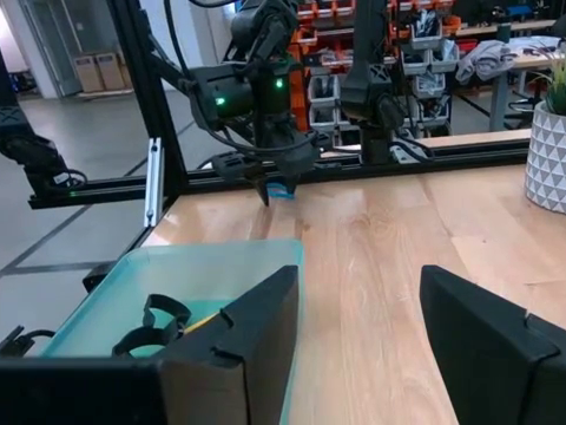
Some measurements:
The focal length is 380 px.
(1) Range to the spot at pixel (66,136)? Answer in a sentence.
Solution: The distance between the lens and the spot at pixel (66,136) is 4254 millimeters.
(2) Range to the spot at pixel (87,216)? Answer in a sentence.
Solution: The distance between the lens and the spot at pixel (87,216) is 2755 millimeters.
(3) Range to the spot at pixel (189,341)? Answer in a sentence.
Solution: The distance between the lens and the spot at pixel (189,341) is 65 millimeters.
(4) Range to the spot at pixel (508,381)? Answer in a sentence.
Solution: The distance between the lens and the spot at pixel (508,381) is 62 millimeters.
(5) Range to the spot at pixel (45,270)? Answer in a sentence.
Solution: The distance between the lens and the spot at pixel (45,270) is 2170 millimeters.
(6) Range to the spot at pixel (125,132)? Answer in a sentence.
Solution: The distance between the lens and the spot at pixel (125,132) is 4057 millimeters.
